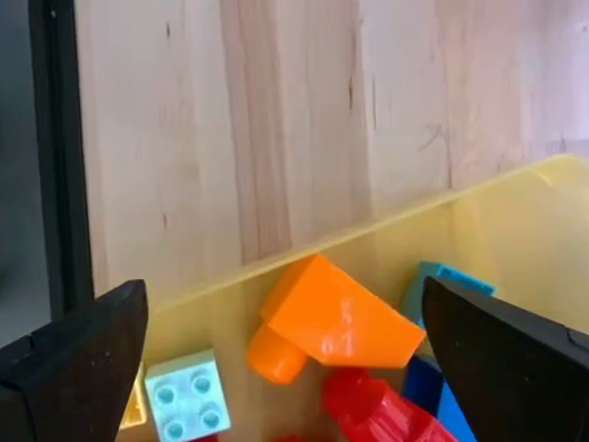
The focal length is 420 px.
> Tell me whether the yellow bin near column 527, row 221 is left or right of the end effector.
right
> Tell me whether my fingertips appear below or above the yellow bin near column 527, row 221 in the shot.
below
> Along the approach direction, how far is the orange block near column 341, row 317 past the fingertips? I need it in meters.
0.058 meters
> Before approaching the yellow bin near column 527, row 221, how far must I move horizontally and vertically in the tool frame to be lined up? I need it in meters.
right: 0.140 meters and down: 0.021 meters
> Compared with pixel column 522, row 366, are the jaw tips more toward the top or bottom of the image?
top
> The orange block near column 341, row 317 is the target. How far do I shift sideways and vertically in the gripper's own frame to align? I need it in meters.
right: 0.026 meters and down: 0.041 meters
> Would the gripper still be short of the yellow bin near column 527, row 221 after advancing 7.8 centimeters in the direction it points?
yes
